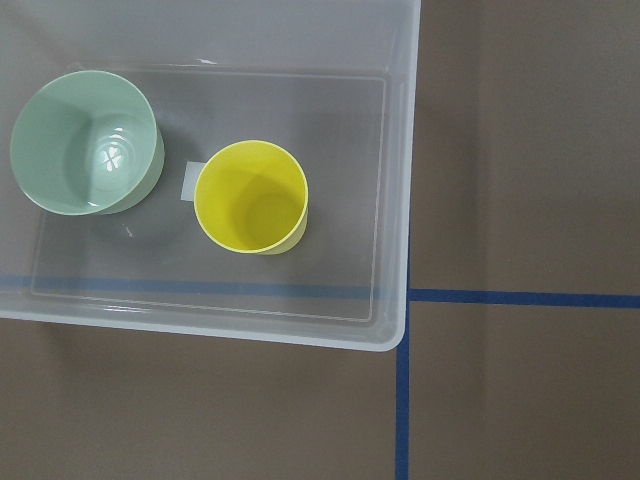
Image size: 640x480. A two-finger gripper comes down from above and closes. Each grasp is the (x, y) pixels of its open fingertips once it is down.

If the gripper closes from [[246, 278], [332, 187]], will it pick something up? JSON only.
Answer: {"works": false, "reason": "slips"}

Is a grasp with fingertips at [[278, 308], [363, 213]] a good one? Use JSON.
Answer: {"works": false, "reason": "misses"}

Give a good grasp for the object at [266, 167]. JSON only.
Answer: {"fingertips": [[210, 244], [306, 165]]}

